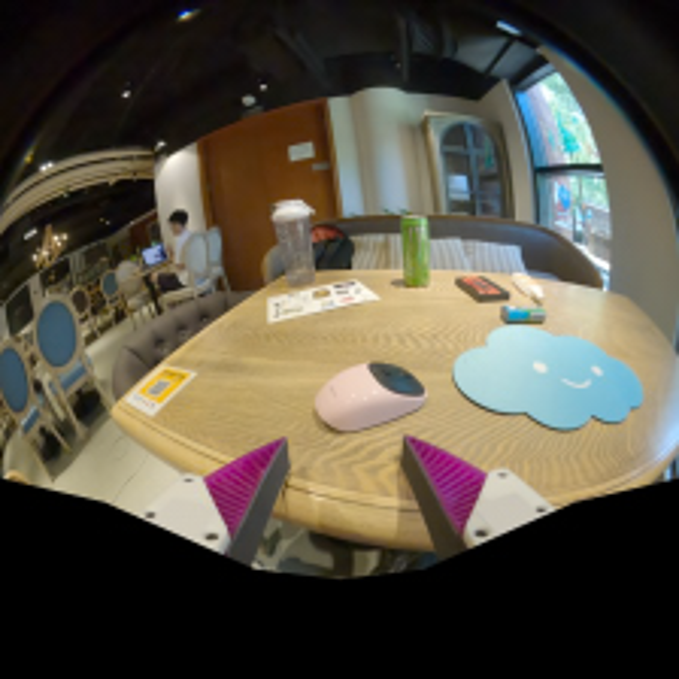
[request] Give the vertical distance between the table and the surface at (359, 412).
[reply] 1.9 cm.
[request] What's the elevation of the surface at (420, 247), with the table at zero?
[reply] 8.5 cm.
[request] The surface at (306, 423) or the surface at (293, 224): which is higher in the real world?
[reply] The surface at (293, 224).
